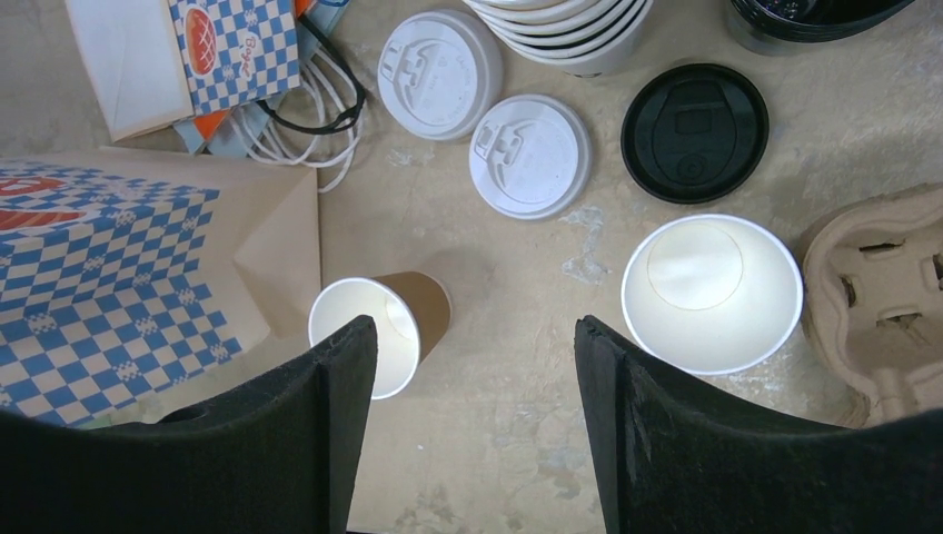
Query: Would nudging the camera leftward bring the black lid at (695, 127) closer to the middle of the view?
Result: No.
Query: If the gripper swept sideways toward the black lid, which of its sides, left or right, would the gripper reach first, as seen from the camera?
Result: Left.
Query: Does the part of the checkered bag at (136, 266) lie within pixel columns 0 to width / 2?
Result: Yes.
